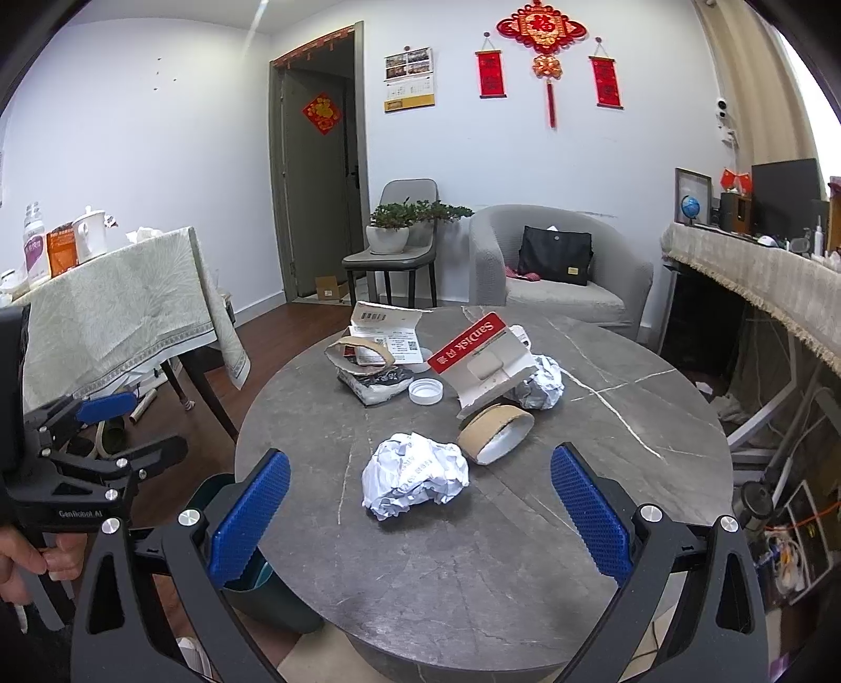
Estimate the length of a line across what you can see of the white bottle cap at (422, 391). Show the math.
Actual size ~ 3.3 cm
Edges: (408, 391), (443, 391)
Size in pixels = 443 - 408 = 35 px
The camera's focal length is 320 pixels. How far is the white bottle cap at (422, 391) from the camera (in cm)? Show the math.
Depth = focal length * actual size / size in pixels = 320 * 3.3 / 35 = 30.2 cm
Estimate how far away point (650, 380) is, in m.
0.294
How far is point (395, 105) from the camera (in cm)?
147.8
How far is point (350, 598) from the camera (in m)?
0.130
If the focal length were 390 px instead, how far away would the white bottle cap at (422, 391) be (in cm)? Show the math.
Depth = focal length * actual size / size in pixels = 390 * 3.3 / 35 = 36.8 cm
